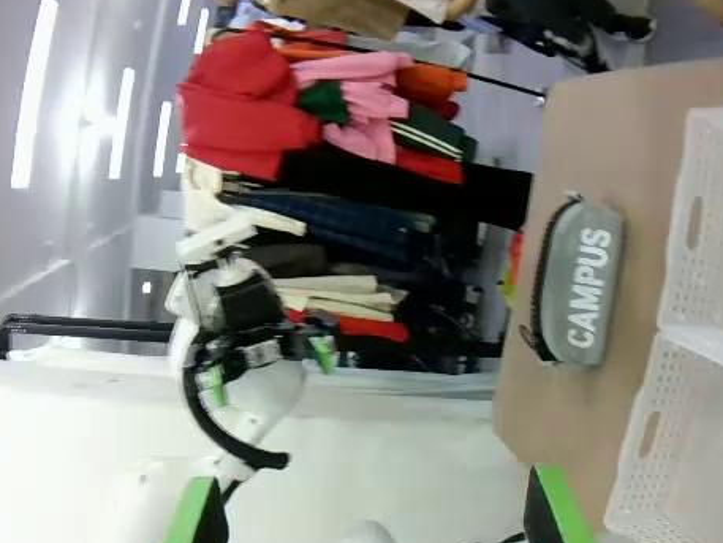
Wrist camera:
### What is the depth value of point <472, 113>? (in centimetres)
Approximately 301.0 centimetres

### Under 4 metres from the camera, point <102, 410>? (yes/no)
Yes

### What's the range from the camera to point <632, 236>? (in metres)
Approximately 0.644 metres

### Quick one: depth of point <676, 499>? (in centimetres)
Approximately 50.0 centimetres

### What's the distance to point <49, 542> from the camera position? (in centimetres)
Approximately 163.0 centimetres

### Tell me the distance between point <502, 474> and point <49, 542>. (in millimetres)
Approximately 1658 millimetres

